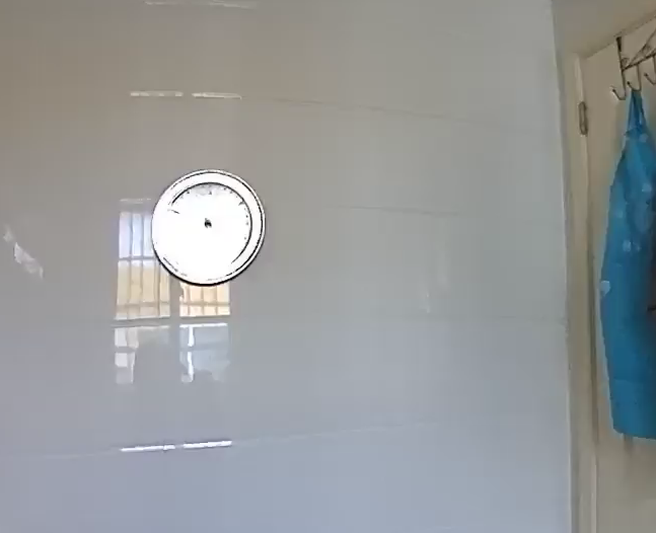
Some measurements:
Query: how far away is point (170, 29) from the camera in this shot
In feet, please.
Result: Approx. 5.1 feet.
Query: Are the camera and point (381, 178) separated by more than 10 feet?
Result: No.
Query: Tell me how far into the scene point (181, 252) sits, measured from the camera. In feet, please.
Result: Approx. 4.8 feet.
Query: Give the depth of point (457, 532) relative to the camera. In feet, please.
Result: Approx. 5.0 feet.
